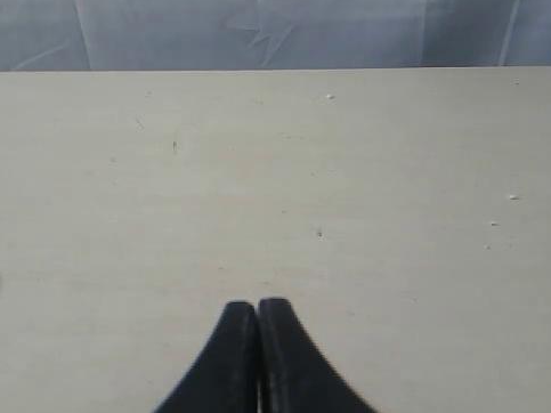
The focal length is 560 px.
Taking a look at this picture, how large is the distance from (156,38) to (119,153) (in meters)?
0.279

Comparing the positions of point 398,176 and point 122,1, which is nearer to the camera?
point 398,176

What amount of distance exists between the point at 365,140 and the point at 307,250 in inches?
6.41

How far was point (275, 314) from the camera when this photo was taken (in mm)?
108

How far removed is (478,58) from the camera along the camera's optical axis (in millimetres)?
732

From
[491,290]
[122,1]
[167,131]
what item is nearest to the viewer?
[491,290]

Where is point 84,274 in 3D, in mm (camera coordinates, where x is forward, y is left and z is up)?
(377, 129, -46)

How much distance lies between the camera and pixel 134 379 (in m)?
0.312

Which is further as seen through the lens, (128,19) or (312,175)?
(128,19)

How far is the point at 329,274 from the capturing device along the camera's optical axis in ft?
1.248

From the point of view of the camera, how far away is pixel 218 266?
385 mm

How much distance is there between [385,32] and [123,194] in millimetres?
426

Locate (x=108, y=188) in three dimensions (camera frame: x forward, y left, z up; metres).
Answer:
(0.456, 0.136, 0.014)

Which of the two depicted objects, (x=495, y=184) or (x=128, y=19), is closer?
(x=495, y=184)

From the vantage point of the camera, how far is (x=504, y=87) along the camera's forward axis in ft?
2.000

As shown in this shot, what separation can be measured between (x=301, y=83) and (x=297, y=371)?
55.4 centimetres

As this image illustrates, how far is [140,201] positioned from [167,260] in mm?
75

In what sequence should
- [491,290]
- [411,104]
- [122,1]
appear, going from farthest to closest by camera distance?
[122,1] → [411,104] → [491,290]

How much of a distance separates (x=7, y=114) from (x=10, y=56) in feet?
0.750

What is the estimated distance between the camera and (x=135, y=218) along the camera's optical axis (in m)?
0.425

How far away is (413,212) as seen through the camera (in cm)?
43.4

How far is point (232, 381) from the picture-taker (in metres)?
0.085

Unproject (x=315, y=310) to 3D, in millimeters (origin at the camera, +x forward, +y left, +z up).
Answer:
(355, -25, -65)
